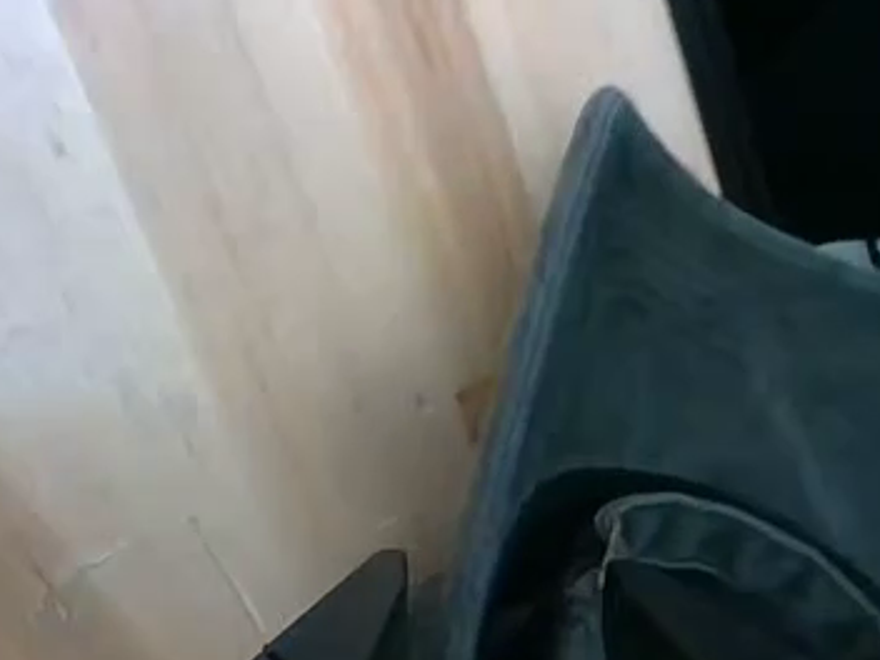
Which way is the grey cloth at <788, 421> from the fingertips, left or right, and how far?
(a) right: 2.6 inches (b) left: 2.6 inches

a

